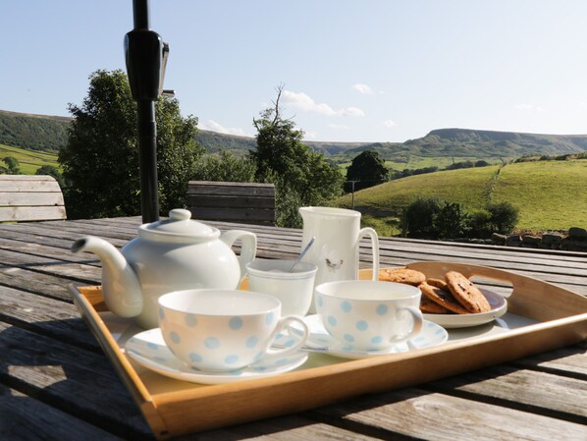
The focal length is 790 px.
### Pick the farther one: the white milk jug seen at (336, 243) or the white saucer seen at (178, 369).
the white milk jug

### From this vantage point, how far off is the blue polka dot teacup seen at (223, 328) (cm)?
68.9 cm

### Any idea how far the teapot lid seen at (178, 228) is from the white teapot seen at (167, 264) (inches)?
1.9 in

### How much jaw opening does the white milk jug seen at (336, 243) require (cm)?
9.5 cm

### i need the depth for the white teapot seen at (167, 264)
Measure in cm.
83.5 cm

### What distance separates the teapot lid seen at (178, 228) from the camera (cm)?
86.5 cm

